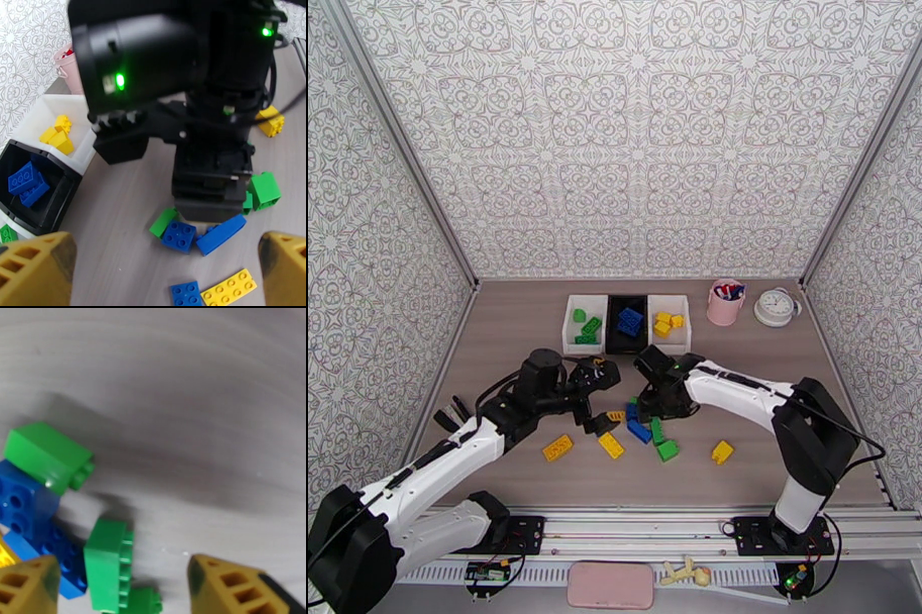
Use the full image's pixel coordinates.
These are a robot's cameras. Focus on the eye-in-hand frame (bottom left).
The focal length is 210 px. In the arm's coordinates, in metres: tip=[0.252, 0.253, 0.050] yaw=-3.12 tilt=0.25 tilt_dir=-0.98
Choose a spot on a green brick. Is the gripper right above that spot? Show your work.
Green brick: at (108, 562)
Where the gripper would land: (138, 523)
Offset right in the picture: about -0.013 m
Offset up in the picture: about -0.007 m
Picture right, in the arm's axes = (cos(yaw), sin(yaw)) = (cos(-3.12), sin(-3.12)) = (-1.000, -0.022)
Picture up, in the arm's axes = (-sin(yaw), cos(yaw)) = (0.022, -1.000)
Move = offset right * picture right + offset up * picture up = -0.013 * (-1.000, -0.022) + (-0.007) * (0.022, -1.000) = (0.013, 0.007) m
Target = tip + move = (0.252, 0.253) + (0.013, 0.007) = (0.265, 0.260) m
Distance to move = sqrt(0.013^2 + 0.007^2) = 0.015 m
Lined up (within 0.02 m)? 0.015 < 0.02, so yes
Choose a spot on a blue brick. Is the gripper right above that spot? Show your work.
Blue brick: at (19, 501)
Where the gripper would land: (138, 523)
Offset right in the picture: about -0.054 m
Offset up in the picture: about 0.028 m
Picture right, in the arm's axes = (cos(yaw), sin(yaw)) = (cos(-3.12), sin(-3.12)) = (-1.000, -0.022)
Picture up, in the arm's axes = (-sin(yaw), cos(yaw)) = (0.022, -1.000)
Move = offset right * picture right + offset up * picture up = -0.054 * (-1.000, -0.022) + 0.028 * (0.022, -1.000) = (0.055, -0.027) m
Target = tip + move = (0.252, 0.253) + (0.055, -0.027) = (0.307, 0.226) m
Distance to move = sqrt(0.055^2 + (-0.027)^2) = 0.061 m
Lined up (within 0.02 m)? 0.061 >= 0.02, so no
